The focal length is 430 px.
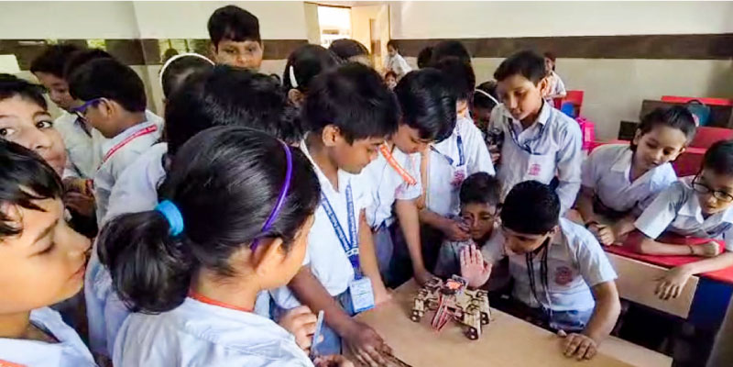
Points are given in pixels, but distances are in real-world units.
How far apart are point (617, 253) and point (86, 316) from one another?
1.69 meters

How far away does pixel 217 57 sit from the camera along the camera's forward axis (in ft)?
6.93

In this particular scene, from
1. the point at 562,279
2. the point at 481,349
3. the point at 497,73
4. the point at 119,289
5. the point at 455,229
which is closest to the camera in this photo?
the point at 119,289

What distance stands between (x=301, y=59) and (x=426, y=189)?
70cm

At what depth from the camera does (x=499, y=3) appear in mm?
5203

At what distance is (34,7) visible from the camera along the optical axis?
319 cm

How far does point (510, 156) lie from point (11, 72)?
347cm

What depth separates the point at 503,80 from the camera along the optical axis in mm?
1836

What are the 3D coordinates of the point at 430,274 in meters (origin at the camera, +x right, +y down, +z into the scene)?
(0.21, 0.30, 1.42)

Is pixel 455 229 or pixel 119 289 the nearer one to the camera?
pixel 119 289

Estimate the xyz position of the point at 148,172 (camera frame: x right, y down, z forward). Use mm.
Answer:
(-454, -24, 892)

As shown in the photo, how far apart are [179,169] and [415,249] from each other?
1060 millimetres

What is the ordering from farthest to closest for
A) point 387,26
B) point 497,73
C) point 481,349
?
point 387,26
point 497,73
point 481,349

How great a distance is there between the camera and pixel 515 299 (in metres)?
1.48

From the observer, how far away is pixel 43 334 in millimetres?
751

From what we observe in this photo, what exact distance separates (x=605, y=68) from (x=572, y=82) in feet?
1.16

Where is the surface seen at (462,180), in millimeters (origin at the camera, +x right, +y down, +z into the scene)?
(404, -14, 1804)

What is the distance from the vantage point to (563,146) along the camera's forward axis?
1.86m

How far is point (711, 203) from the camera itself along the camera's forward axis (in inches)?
56.6

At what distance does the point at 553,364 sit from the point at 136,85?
4.69ft

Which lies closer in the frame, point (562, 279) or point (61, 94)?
point (562, 279)

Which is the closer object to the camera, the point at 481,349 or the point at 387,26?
the point at 481,349

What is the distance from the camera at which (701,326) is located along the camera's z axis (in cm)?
141
